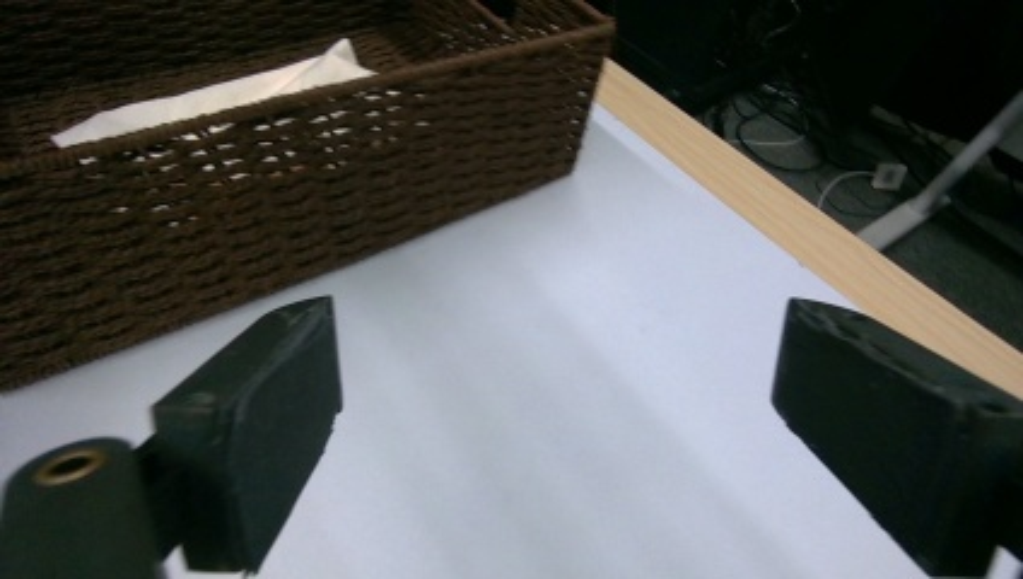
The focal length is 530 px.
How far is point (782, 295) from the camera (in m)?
0.360
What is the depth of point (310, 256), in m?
0.305
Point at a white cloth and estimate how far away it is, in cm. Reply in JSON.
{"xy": [329, 68], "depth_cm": 42.0}
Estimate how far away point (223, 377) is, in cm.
6.5
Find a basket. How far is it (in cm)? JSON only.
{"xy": [167, 220], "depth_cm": 24.3}
